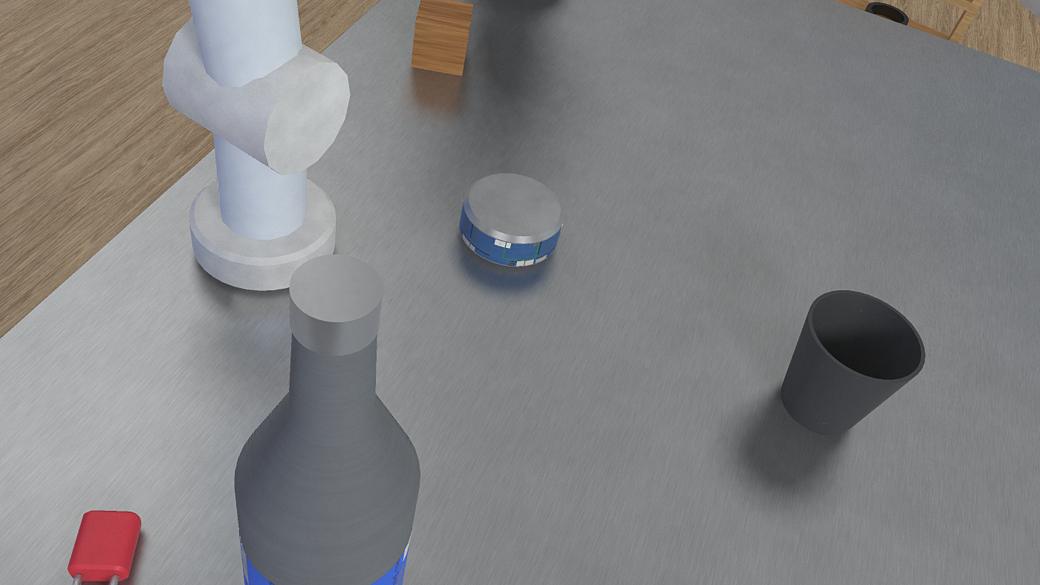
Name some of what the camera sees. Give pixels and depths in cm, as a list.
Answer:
- block (441, 36): 88.1 cm
- can (511, 220): 72.6 cm

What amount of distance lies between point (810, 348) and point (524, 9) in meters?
0.571

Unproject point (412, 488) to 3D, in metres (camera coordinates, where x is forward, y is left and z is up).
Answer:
(0.370, 0.044, -0.081)

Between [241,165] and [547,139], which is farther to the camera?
[547,139]

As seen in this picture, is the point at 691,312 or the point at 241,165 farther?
the point at 691,312

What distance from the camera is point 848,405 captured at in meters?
0.638

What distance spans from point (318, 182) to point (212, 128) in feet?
0.589

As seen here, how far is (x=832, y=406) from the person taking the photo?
0.645 meters

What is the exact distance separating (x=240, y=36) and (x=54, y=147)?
159.7 cm

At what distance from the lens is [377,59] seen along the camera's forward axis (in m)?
0.907

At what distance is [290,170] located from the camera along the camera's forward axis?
1.986ft

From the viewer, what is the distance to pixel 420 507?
22.74 inches

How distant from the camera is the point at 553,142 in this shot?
0.865 meters

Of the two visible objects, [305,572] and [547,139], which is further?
[547,139]

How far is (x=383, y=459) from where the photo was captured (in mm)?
347

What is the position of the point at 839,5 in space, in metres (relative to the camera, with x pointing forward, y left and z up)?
(1.173, -0.417, 0.376)

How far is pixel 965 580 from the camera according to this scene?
2.008 ft

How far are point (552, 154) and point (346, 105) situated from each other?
275mm
